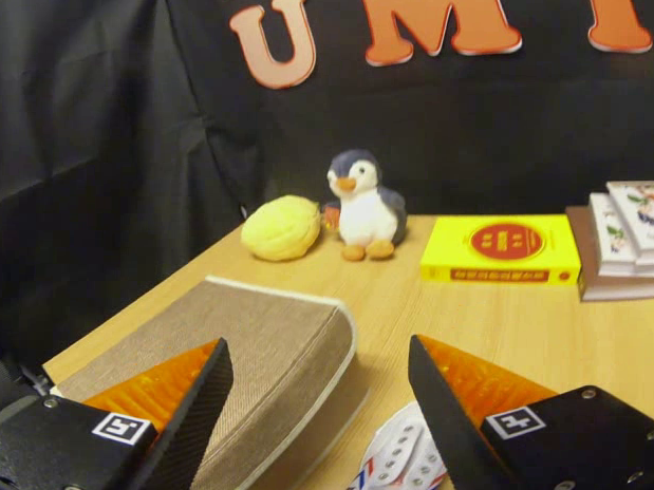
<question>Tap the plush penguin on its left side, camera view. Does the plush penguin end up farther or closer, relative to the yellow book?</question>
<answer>Closer.</answer>
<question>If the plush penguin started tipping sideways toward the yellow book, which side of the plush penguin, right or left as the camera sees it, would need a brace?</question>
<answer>Right.</answer>
